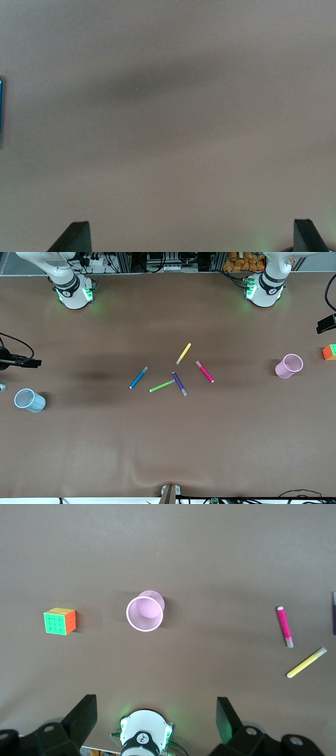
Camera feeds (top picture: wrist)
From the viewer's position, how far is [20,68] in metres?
0.489

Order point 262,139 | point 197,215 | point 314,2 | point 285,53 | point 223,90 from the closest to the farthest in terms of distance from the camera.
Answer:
point 314,2, point 285,53, point 223,90, point 262,139, point 197,215

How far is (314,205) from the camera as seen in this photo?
0.571 m

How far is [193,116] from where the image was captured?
1.636ft

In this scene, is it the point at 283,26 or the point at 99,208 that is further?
the point at 99,208

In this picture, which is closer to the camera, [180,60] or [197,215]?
[180,60]

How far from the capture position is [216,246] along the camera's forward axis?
0.655m

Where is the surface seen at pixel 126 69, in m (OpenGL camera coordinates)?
(-0.055, 0.076, -0.469)

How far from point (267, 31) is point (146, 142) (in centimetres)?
24.1

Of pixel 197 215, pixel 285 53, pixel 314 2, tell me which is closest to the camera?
pixel 314 2

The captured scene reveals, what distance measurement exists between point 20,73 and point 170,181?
27.3cm

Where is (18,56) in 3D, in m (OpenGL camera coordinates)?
(-0.196, 0.093, -0.478)

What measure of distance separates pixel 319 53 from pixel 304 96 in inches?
2.61

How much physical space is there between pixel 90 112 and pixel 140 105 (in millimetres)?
74

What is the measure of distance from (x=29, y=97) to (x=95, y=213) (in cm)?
23.7

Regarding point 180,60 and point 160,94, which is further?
point 160,94

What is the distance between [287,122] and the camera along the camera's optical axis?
19.12 inches

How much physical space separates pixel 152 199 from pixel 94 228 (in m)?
0.133

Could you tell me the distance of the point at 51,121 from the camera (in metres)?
0.532

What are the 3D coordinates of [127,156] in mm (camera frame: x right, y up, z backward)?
(-60, -46, -554)

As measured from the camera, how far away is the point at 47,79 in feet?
1.616

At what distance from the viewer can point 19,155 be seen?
0.576 metres

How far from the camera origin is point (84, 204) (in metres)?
0.624
